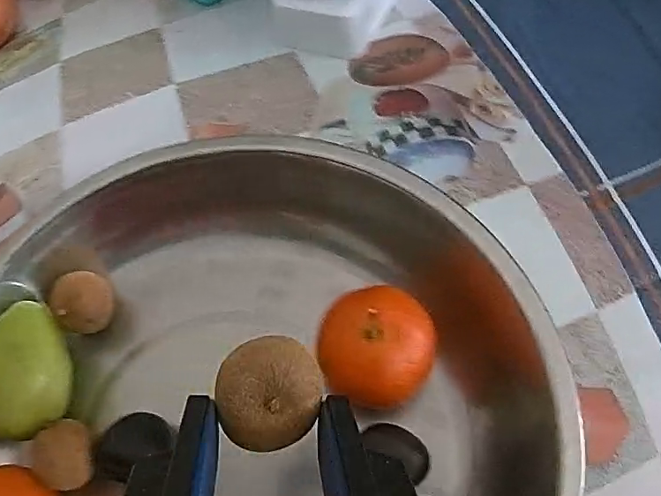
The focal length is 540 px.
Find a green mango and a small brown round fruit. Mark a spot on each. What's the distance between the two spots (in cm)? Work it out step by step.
Green mango: at (21, 377), depth ≈ 18.1 cm
Small brown round fruit: at (271, 385), depth ≈ 11.5 cm
Offset in the image plane ≈ 9.1 cm
Depth offset = 18.1 - 11.5 = 6.6 cm
Distance = √(offset in the image plane² + depth offset²) = √(9.1² + 6.6²) = 11.2 cm
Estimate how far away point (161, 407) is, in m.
0.200
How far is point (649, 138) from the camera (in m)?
0.209
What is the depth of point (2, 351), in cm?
18.6
